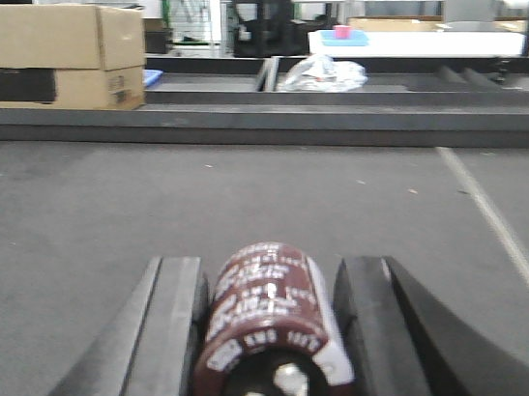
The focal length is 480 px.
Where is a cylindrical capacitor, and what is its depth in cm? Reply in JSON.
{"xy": [274, 355], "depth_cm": 8.2}
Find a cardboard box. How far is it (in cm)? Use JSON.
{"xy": [63, 35], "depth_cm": 96.3}
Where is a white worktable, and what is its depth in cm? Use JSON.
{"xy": [385, 42], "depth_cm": 205.9}
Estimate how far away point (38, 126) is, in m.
1.024
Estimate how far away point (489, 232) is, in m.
0.718
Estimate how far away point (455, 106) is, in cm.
117.9
